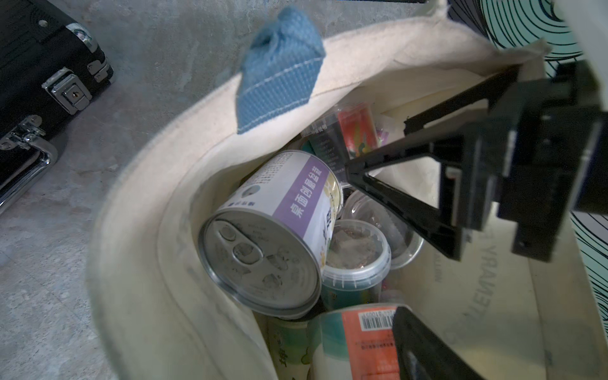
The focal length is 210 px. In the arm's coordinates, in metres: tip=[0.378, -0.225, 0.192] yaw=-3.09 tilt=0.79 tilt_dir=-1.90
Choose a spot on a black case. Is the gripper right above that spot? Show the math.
Black case: at (55, 69)
Going straight down, the gripper lands at: (248, 275)
Error right in the image ~ -0.178 m
Error up in the image ~ 0.168 m
Image right, in the arm's axes = (cos(yaw), sin(yaw)) = (cos(-3.09), sin(-3.09)) = (-0.999, -0.052)
Image up, in the arm's axes = (-sin(yaw), cos(yaw)) = (0.052, -0.999)
Move = error right * image right + error up * image up = -0.178 * (-0.999, -0.052) + 0.168 * (0.052, -0.999) = (0.187, -0.159) m
Goal = tip + move = (0.378, -0.225) + (0.187, -0.159) = (0.565, -0.384) m
Distance to move = sqrt(0.187**2 + (-0.159)**2) = 0.245 m
Lined up (within 0.02 m)? 0.245 >= 0.02, so no
